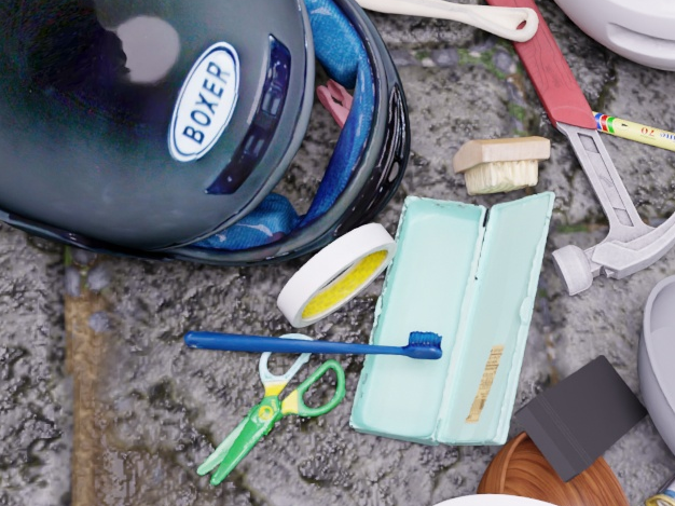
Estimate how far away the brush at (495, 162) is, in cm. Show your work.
Edges: (452, 162), (549, 156)
Actual size across the line of sight ≈ 7.3 cm
Apparent size = √((549 - 452)² + (162 - 156)²) = 97 px
Focal length ≈ 990 px
Distance = focal length · actual size / apparent size = 990 · 7.3 / 97 = 74.5 cm
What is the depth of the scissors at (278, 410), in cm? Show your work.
Edges: (197, 469), (344, 372)
Actual size across the line of sight ≈ 12.6 cm
Apparent size = √((344 - 197)² + (469 - 372)²) = 176 px
Distance = focal length · actual size / apparent size = 990 · 12.6 / 176 = 70.9 cm
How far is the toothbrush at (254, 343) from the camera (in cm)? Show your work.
Edges: (186, 345), (441, 345)
Actual size across the line of sight ≈ 18.0 cm
Apparent size = 441 - 186 = 255 px
Distance = focal length · actual size / apparent size = 990 · 18.0 / 255 = 69.9 cm
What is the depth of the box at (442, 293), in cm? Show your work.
Edges: (474, 204), (424, 443)
Actual size across the line of sight ≈ 17.5 cm
Apparent size = √((474 - 424)² + (443 - 204)²) = 244 px
Distance = focal length · actual size / apparent size = 990 · 17.5 / 244 = 71.0 cm
